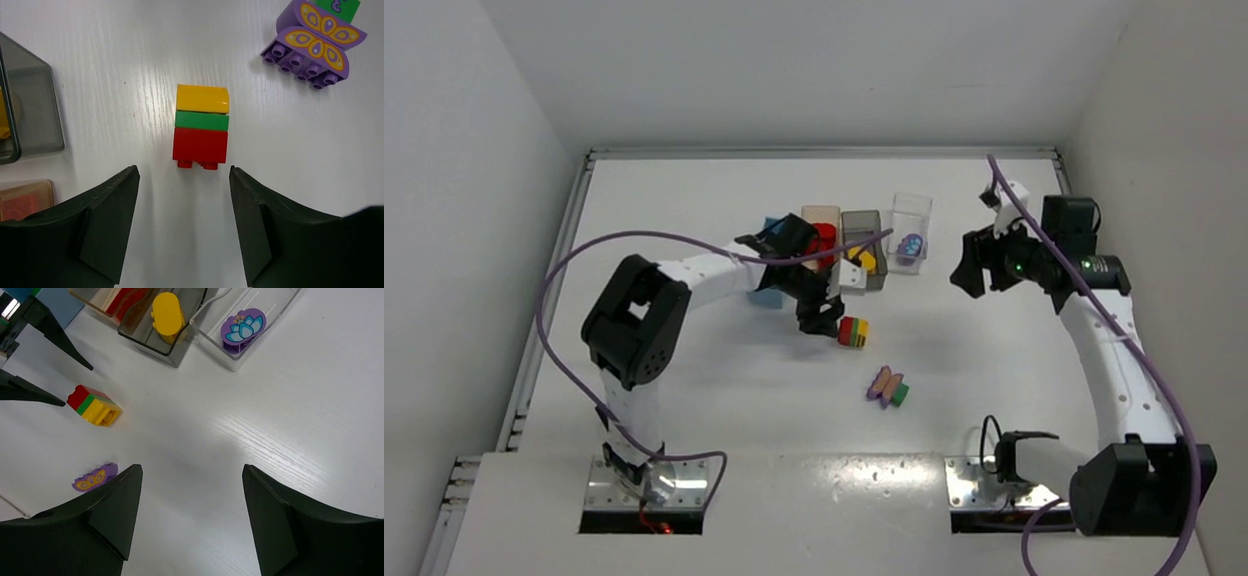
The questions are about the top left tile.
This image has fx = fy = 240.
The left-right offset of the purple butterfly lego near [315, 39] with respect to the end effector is 9.8 centimetres to the right.
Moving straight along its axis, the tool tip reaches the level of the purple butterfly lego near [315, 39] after 8.9 centimetres.
